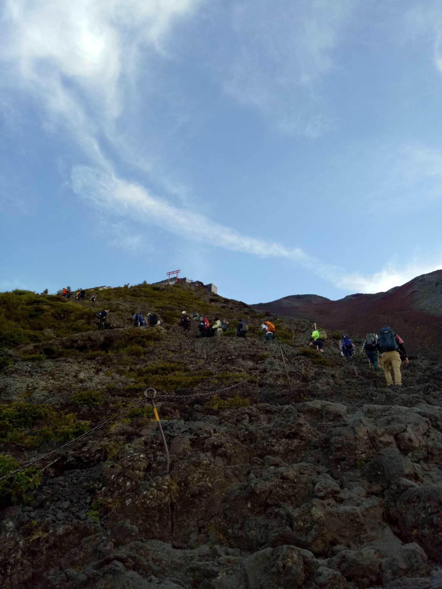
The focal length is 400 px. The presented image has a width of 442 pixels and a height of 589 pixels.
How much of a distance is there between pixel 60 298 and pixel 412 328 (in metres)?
29.5

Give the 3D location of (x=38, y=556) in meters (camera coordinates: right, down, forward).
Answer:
(-2.77, 3.98, 6.15)

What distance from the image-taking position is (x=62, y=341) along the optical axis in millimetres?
21891

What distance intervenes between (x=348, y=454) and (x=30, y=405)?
9.84 metres

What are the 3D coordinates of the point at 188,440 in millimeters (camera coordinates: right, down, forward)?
(-718, 3276, 9055)

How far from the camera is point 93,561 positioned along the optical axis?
19.5ft

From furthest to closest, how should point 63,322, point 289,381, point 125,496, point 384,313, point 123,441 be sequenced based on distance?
point 384,313
point 63,322
point 289,381
point 123,441
point 125,496

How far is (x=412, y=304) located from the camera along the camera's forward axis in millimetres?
42844

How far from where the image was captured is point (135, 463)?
321 inches

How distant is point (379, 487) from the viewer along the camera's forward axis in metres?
6.64

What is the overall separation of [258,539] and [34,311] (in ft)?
88.1

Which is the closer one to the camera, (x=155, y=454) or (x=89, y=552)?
(x=89, y=552)

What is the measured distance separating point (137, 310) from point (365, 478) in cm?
2831

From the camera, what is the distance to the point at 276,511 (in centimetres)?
646

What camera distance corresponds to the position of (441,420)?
8680 mm

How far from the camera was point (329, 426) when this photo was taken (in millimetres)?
9148

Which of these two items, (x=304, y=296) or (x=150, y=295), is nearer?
(x=150, y=295)

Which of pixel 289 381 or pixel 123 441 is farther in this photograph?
pixel 289 381

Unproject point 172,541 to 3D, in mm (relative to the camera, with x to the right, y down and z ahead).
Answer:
(-792, 4042, 6609)

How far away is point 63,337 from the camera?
79.1 feet

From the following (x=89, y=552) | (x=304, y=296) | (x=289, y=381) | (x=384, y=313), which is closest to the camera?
(x=89, y=552)

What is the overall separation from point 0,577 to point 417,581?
555 cm

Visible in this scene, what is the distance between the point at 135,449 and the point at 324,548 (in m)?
4.46
